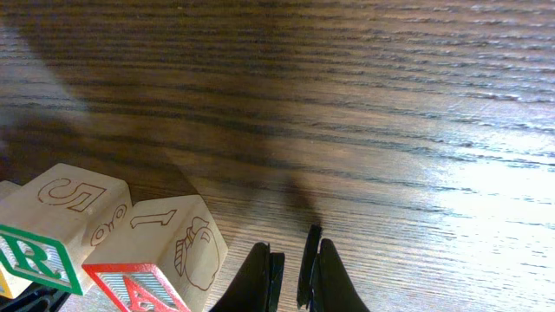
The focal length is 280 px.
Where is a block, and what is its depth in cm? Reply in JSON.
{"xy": [153, 267], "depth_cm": 8.0}
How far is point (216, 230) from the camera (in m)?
0.109
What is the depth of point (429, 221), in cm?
8.9
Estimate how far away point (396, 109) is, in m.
0.074
